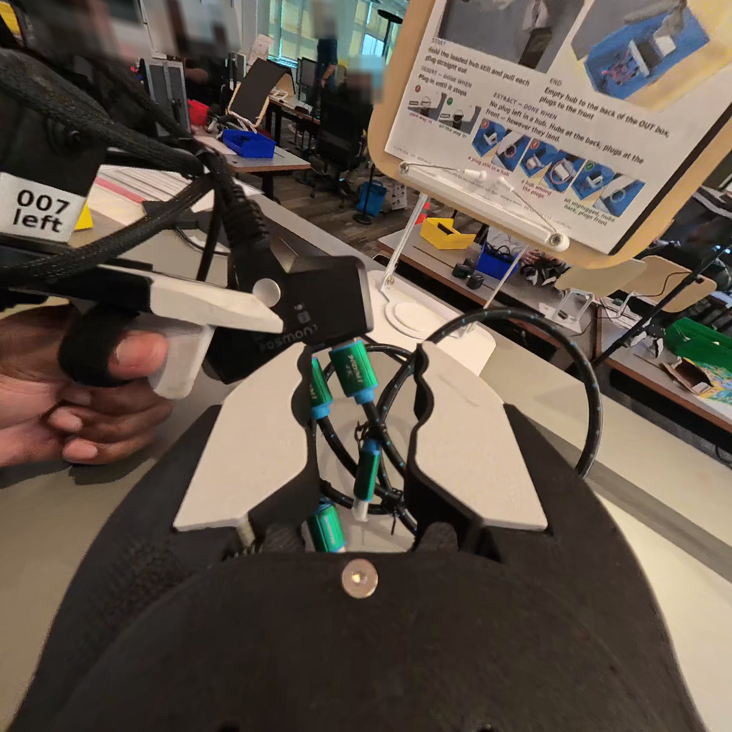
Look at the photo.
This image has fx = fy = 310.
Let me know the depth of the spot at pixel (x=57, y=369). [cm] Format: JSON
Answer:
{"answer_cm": 14.6}
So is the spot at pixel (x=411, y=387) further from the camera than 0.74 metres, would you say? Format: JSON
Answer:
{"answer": false}
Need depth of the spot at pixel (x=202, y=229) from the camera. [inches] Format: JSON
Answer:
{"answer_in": 17.8}
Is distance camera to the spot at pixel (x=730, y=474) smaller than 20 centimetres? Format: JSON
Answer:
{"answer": false}
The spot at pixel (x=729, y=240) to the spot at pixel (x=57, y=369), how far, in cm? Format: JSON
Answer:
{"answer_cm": 167.1}
